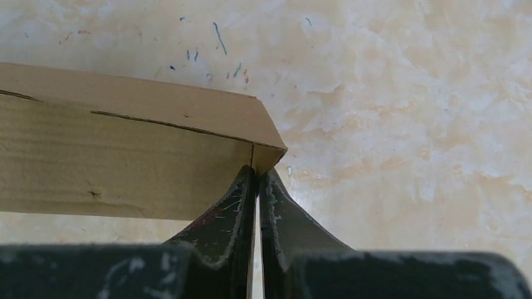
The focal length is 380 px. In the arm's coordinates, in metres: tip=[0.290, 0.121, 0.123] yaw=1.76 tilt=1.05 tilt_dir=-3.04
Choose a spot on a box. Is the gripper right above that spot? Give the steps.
Box: at (27, 139)
Spot straight below the gripper: (237, 178)
Offset right in the image ≈ -0.090 m
Offset up in the image ≈ 0.013 m
Image right, in the arm's axes = (cos(yaw), sin(yaw)) = (cos(1.76), sin(1.76)) = (-0.188, 0.982)
Image up, in the arm's axes = (-sin(yaw), cos(yaw)) = (-0.982, -0.188)
Move = offset right × image right + offset up × image up = -0.090 × (-0.188, 0.982) + 0.013 × (-0.982, -0.188) = (0.004, -0.091) m
Goal = tip + move = (0.290, 0.121) + (0.004, -0.091) = (0.294, 0.030) m
Distance to move = √(0.004² + (-0.091)²) = 0.091 m
Lined up (within 0.02 m)? 0.091 ≥ 0.02, so no
